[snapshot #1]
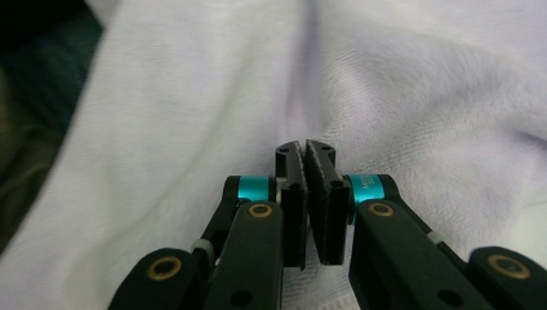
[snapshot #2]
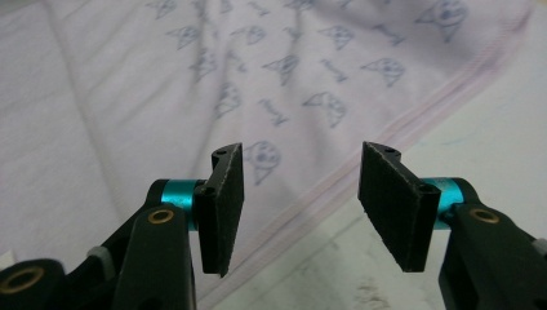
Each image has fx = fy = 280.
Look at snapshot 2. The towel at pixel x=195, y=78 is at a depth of twenty-two centimetres.
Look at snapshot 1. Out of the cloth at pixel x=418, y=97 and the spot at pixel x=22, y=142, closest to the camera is the cloth at pixel x=418, y=97.
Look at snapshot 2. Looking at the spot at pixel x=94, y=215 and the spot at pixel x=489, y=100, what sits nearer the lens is the spot at pixel x=94, y=215.
